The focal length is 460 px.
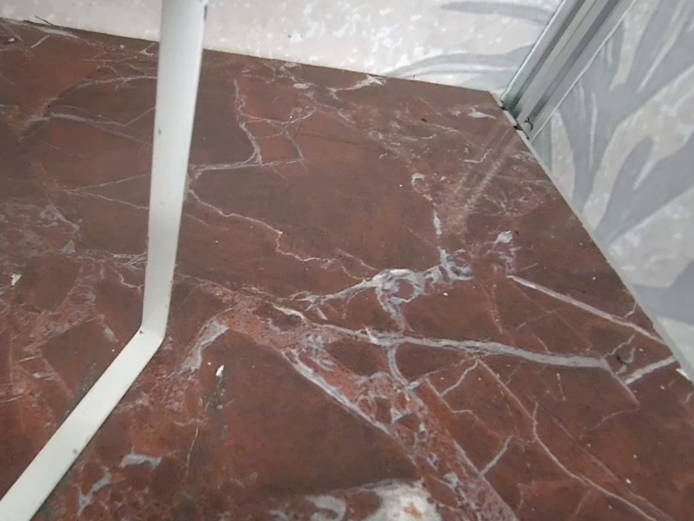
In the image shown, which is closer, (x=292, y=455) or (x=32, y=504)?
(x=32, y=504)

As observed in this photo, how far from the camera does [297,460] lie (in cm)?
18.2

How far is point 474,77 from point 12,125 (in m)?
0.414

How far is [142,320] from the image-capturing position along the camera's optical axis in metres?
0.182

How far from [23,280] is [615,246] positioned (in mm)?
430

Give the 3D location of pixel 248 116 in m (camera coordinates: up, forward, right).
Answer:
(0.095, 0.325, -0.070)

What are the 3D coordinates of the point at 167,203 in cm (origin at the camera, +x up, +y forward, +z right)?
(1.7, 13.9, -5.7)

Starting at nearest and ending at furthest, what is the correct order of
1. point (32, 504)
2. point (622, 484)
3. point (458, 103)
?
point (32, 504) < point (622, 484) < point (458, 103)

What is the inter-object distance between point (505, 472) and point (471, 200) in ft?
0.573

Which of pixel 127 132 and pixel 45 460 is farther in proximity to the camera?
pixel 127 132

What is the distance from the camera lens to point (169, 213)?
0.142m

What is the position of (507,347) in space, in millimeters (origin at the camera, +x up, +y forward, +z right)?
(-42, 266, 74)

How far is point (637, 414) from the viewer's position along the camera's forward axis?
268 mm

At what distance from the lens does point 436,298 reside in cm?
27.2

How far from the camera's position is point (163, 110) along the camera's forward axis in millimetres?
117

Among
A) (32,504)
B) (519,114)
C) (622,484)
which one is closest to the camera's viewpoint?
(32,504)

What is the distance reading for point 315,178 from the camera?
30.5cm

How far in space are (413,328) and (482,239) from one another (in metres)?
0.094

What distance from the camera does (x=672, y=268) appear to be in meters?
0.402

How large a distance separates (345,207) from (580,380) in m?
0.142

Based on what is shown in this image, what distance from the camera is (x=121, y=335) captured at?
7.22 inches

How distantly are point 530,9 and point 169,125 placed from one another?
17.06 inches

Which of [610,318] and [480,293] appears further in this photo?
[610,318]
